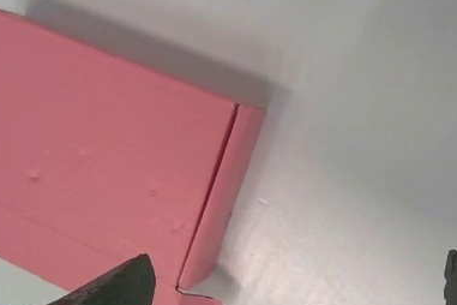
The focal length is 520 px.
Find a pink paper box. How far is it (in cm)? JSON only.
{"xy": [102, 150], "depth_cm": 21.4}
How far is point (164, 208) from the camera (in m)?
0.21
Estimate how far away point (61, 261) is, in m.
0.23
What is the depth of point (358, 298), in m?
0.22
